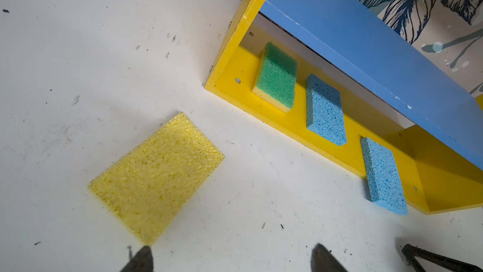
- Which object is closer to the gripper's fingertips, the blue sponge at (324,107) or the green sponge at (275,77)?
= green sponge
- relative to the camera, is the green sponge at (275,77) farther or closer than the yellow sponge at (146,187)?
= farther
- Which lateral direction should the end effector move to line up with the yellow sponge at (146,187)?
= left
